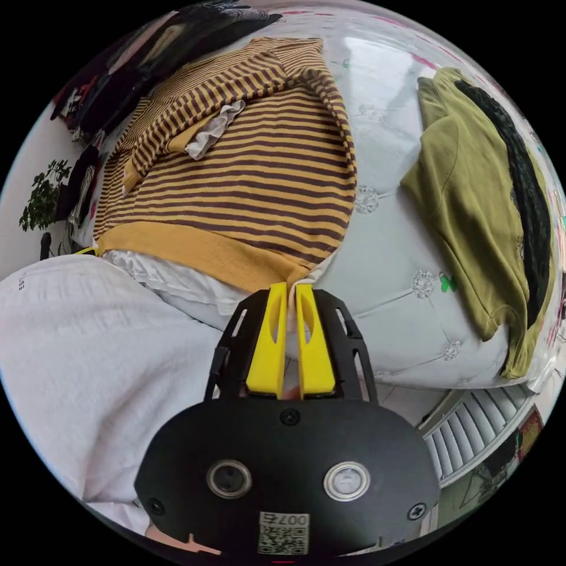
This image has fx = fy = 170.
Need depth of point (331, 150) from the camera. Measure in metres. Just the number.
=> 0.156
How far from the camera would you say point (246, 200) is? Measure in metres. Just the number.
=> 0.187
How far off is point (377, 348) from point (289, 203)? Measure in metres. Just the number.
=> 0.212
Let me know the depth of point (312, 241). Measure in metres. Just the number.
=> 0.175
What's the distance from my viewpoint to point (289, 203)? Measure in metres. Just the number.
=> 0.177
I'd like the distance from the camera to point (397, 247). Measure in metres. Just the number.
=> 0.166
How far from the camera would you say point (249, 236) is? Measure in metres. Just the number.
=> 0.186
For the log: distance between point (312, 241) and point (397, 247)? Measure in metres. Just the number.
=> 0.104
